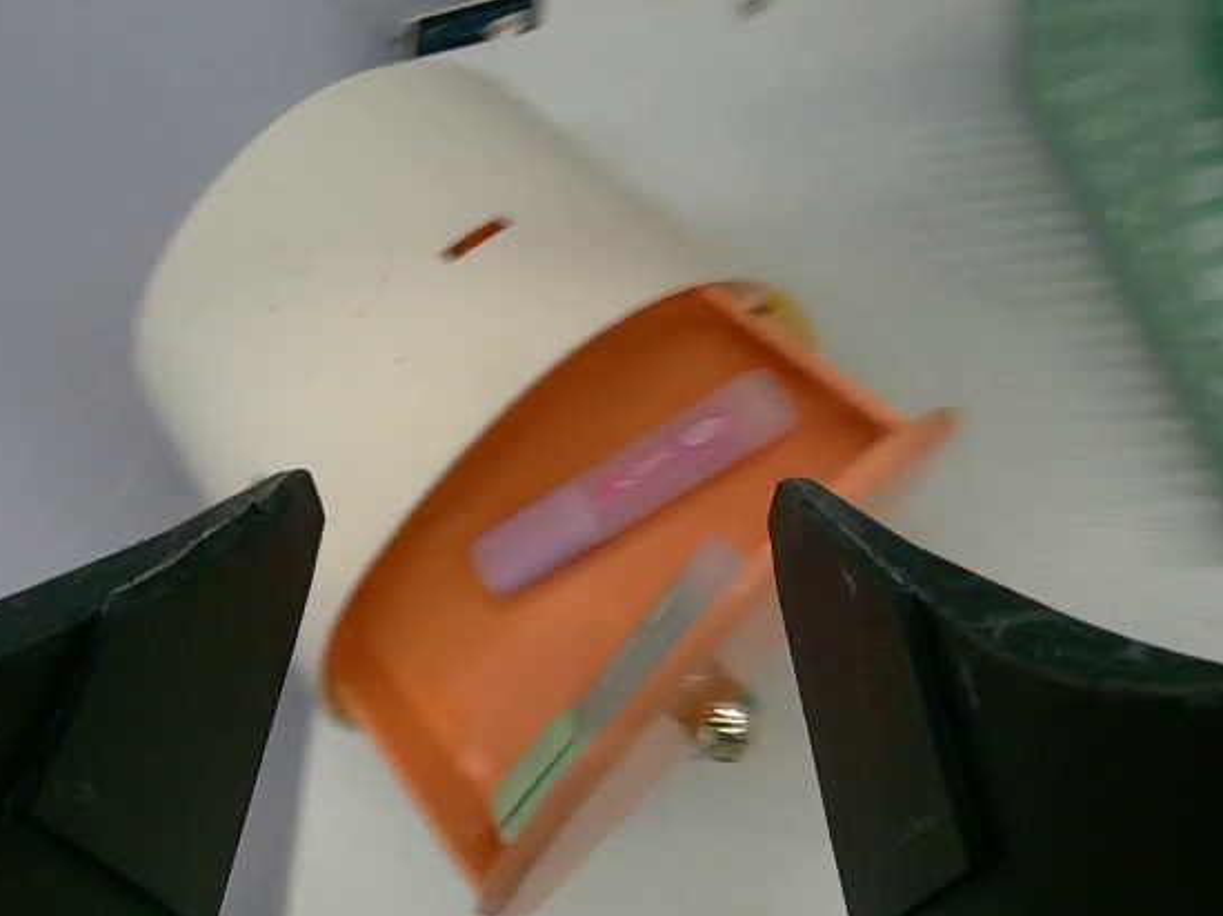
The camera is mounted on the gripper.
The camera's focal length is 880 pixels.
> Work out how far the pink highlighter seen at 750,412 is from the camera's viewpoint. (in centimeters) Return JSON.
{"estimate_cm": 27}
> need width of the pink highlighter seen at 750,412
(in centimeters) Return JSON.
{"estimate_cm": 2}
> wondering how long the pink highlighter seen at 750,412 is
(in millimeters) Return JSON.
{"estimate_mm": 115}
